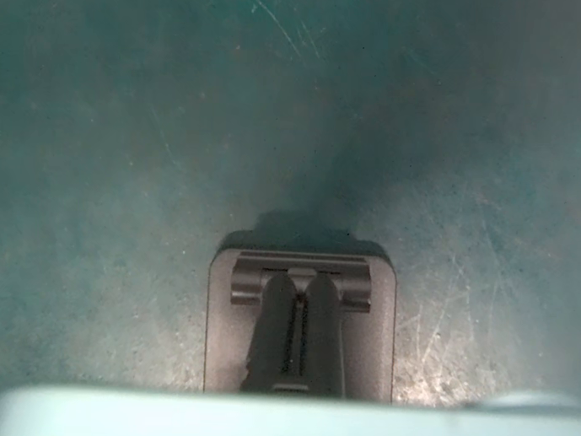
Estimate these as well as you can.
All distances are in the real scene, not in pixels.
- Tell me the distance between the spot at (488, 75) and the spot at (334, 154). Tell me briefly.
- Straight line: 6.6 cm.
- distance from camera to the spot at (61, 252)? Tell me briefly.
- 22.9 cm from the camera.
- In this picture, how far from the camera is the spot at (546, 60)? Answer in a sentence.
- I'd estimate 21.4 cm.
